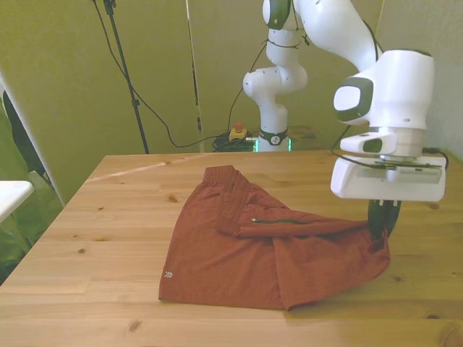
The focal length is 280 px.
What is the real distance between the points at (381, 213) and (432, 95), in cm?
21.0
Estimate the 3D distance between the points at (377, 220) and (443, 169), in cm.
14.0
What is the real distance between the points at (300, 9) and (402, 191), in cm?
46.5
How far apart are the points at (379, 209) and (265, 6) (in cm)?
58.8
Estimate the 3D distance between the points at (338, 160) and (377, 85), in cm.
14.2
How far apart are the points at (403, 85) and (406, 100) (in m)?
0.024
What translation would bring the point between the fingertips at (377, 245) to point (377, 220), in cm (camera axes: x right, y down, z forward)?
-0.9, -4.9, -2.0
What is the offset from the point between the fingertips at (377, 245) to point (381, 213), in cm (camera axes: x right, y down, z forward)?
-0.3, -6.2, -2.1
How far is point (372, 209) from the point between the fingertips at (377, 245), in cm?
7.2
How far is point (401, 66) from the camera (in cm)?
44.7
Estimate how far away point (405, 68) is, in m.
0.444
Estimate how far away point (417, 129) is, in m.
0.450
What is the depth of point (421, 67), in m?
0.437
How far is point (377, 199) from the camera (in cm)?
49.9
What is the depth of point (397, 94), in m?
0.451
